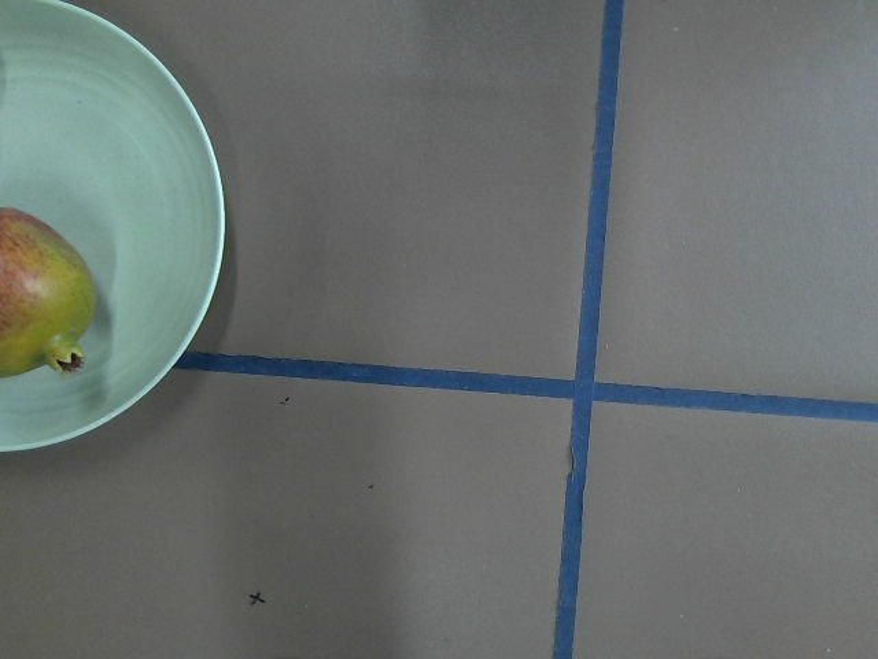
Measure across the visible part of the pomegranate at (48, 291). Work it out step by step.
Actual span ≈ 6.7 cm
Edge pixels: (48, 225), (48, 364)
Span in pixels = 364 − 225 = 139 px
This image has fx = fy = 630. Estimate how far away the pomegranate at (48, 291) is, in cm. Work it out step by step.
Distance = focal length × actual span / span in pixels = 630 × 6.7 / 139 = 30.4 cm
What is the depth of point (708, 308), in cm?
34.3
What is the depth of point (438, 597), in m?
0.341
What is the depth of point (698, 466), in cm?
34.2
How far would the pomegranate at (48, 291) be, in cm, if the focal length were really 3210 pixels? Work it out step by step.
Distance = focal length × actual span / span in pixels = 3210 × 6.7 / 139 = 154.7 cm
